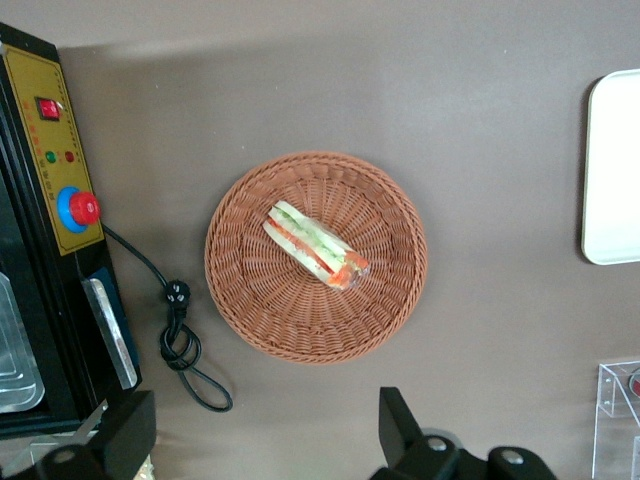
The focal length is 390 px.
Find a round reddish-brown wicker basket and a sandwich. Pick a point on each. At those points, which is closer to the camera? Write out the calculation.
Round reddish-brown wicker basket: at (250, 310), depth ≈ 55.6 cm
Sandwich: at (315, 243), depth ≈ 47.4 cm
Depths: 47.4 < 55.6
Answer: sandwich
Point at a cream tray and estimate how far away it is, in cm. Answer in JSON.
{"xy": [615, 169], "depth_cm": 54.5}
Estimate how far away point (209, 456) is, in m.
0.641
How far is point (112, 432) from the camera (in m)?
0.110
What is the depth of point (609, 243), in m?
0.567
